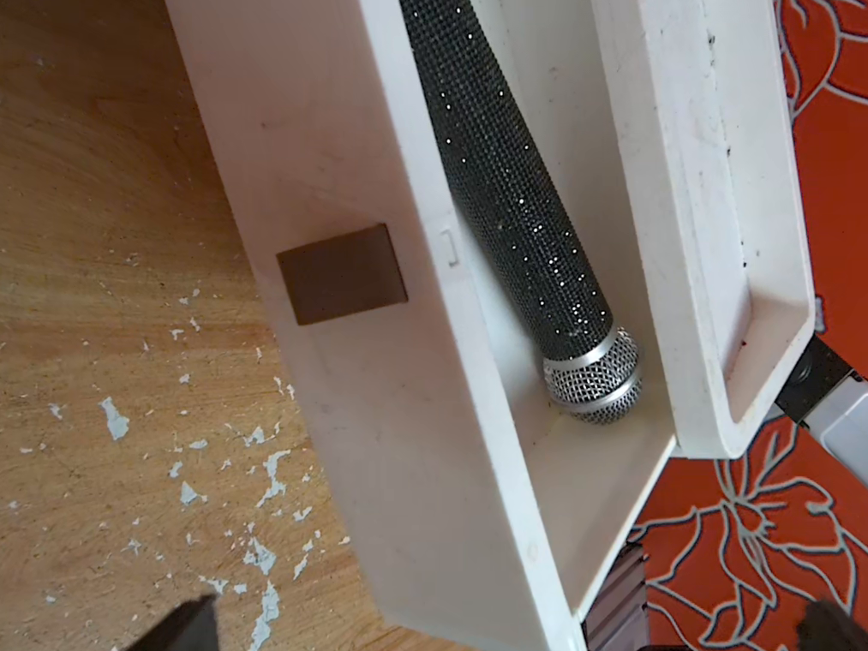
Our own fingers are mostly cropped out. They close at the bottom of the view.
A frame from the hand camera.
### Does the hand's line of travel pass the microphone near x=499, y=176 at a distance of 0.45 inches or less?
no

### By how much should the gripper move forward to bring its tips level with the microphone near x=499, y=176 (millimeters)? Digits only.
164

